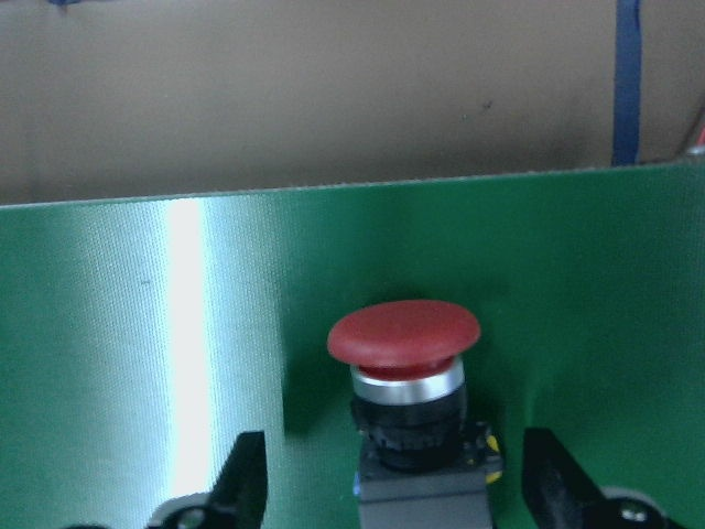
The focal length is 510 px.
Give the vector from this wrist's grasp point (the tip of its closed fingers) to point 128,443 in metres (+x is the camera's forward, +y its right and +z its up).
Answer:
(0.004, -0.084, 0.000)

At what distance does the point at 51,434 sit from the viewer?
0.167 m

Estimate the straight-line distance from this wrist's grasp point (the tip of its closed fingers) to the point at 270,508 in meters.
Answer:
0.043

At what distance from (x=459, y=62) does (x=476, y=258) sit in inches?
3.98

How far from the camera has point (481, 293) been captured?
0.486 ft

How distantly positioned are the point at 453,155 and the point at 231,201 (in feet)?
0.335

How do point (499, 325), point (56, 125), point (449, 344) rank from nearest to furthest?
1. point (449, 344)
2. point (499, 325)
3. point (56, 125)

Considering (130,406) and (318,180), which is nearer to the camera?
(130,406)

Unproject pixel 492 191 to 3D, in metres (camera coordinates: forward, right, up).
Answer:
(0.143, 0.039, 0.021)

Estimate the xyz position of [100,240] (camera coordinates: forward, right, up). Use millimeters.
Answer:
(155, -77, 7)

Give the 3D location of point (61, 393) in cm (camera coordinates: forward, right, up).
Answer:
(16.5, -9.5, -4.2)

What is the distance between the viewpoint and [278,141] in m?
0.217

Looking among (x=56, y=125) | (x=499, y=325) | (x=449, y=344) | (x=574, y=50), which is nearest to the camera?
(x=449, y=344)

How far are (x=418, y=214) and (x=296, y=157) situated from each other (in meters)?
0.089

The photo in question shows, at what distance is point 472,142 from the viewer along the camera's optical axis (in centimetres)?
21.1

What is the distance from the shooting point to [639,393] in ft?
0.487

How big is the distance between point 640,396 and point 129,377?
0.154 meters

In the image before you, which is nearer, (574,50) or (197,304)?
(197,304)

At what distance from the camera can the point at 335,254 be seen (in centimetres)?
15.0

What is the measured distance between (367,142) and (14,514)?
0.609 feet

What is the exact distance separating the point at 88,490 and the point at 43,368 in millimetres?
43

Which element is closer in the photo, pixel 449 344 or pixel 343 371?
pixel 449 344

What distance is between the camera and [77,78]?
0.221m

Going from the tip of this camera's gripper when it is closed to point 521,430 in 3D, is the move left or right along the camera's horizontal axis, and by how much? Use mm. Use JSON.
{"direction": "right", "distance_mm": 38}

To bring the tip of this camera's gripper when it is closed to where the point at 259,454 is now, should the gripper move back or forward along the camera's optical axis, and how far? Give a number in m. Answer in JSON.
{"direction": "back", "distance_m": 0.023}

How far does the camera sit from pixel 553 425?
152 millimetres

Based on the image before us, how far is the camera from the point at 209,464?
0.532 feet
